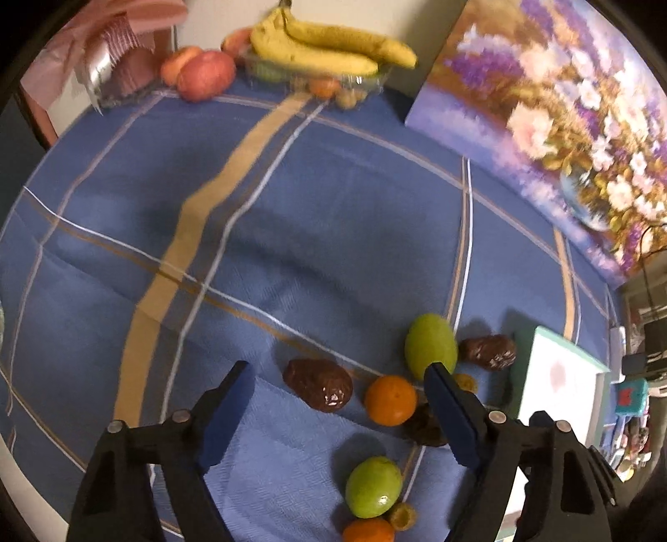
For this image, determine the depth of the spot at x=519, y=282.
23 centimetres

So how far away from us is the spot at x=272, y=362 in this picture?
16 centimetres

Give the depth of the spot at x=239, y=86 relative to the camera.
24 centimetres

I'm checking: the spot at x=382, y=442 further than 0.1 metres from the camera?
yes

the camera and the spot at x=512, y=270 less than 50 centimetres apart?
yes

